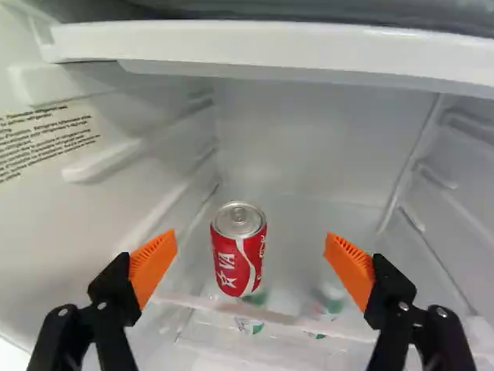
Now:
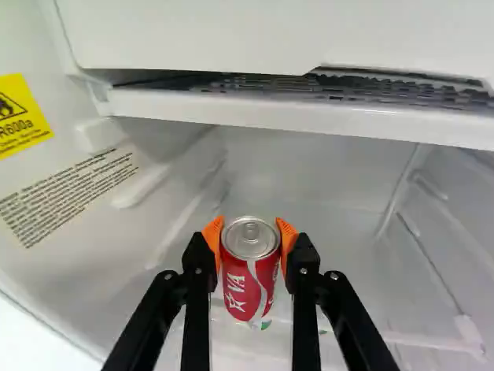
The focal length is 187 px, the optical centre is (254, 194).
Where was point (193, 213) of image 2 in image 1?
[175, 204]
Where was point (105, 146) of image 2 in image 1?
[50, 100]
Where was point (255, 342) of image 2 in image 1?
[245, 347]
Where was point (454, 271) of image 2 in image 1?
[465, 266]
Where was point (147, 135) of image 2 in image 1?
[112, 98]
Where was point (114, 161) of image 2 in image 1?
[64, 122]
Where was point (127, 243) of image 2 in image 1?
[84, 226]
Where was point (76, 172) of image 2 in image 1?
[8, 126]
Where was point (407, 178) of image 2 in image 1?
[410, 168]
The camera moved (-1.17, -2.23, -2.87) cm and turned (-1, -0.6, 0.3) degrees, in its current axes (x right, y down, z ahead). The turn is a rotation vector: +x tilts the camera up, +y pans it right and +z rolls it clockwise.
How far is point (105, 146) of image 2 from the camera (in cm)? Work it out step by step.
In image 1: (50, 100)
Lens distortion: too large to triangulate
Depth by eye ≈ 13.5 cm
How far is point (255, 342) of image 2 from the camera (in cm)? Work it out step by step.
In image 1: (245, 347)
Lens distortion: small
Without the rotation = (245, 347) rotated by (1, 0.6, -0.3) degrees = (248, 342)
Shift in x = 248 − 255 = -7 px, too small to triangulate
Depth by eye ≈ 33.9 cm
